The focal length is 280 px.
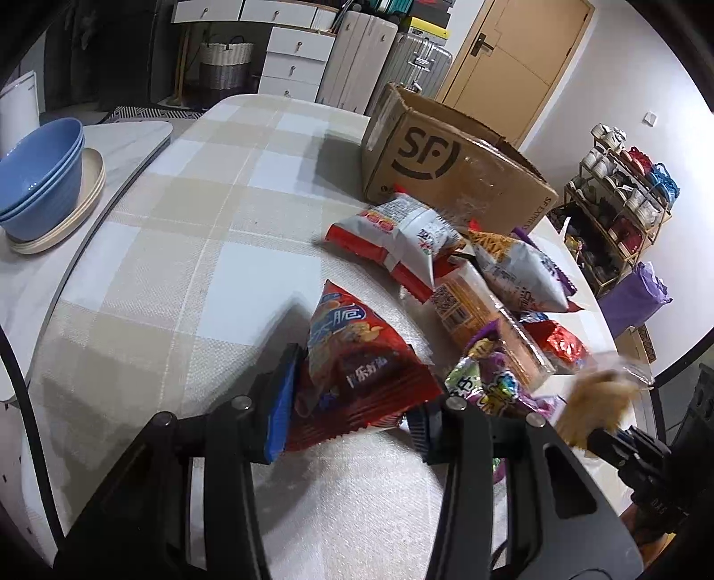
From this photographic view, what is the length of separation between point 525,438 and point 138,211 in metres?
0.292

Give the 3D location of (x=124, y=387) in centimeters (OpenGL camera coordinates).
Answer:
(-12.9, -5.9, -11.0)

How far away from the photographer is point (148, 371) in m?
0.123

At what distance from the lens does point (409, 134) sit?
0.734 ft

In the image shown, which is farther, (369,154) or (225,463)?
(369,154)

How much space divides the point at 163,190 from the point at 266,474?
0.253 meters

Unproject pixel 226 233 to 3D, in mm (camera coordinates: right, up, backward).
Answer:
(-99, 41, -204)

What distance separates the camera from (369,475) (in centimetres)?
12.9

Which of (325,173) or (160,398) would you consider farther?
(325,173)

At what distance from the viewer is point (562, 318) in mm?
326

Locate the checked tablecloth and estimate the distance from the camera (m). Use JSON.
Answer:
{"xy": [178, 267], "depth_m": 0.171}

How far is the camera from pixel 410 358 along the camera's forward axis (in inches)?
3.32

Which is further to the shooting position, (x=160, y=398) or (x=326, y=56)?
(x=326, y=56)

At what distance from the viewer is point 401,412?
8.1cm

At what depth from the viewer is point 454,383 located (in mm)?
148

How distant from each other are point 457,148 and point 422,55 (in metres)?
1.825

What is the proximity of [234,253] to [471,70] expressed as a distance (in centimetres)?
307.8

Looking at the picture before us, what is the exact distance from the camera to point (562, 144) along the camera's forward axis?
193.9 centimetres

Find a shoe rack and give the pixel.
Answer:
(620, 187)

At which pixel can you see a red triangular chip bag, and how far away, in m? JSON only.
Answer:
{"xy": [352, 370], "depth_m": 0.088}
